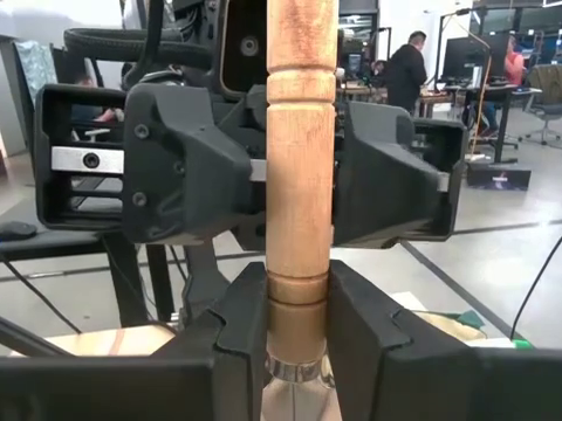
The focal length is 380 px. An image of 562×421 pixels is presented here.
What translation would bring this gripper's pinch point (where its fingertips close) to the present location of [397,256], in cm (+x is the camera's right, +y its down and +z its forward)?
(83.1, 31.5, 267.9)

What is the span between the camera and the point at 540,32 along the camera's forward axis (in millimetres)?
5624

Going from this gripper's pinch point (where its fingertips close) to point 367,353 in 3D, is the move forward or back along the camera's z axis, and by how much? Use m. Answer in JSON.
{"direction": "back", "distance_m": 0.039}

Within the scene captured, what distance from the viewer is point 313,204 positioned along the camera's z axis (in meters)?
0.091

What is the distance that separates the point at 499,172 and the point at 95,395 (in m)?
4.649

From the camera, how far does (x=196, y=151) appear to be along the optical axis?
104 millimetres

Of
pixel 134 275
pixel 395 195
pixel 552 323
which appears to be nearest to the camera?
pixel 395 195

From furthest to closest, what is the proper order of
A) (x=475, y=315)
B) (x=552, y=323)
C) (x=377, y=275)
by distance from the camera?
(x=377, y=275), (x=552, y=323), (x=475, y=315)

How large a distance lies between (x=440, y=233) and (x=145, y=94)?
5.85 inches

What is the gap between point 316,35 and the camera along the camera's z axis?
84 millimetres

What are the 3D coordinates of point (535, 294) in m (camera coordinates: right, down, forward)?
(1.487, 0.491, 2.298)

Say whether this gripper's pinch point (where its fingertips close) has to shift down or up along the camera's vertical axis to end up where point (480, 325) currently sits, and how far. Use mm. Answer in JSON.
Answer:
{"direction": "down", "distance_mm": 122}

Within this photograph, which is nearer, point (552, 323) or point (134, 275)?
point (134, 275)

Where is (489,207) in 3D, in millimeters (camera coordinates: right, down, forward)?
(1909, -26, 3586)

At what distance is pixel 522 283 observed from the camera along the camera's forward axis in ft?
7.896

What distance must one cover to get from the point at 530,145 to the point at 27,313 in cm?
636.9

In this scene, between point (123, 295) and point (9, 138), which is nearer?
point (123, 295)

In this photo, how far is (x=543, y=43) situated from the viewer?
18.813 ft

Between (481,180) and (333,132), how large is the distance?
459.3 centimetres

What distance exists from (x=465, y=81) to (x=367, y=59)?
171.2cm

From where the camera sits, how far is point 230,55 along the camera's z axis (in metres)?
0.172

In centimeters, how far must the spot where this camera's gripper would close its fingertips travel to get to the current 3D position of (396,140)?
6.7

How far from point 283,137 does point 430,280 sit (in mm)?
2607

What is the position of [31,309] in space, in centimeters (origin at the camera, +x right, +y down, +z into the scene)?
(-151.4, 59.9, 218.0)

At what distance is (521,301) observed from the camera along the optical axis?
7.337ft

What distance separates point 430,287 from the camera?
7.869 feet

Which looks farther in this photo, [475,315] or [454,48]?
[454,48]
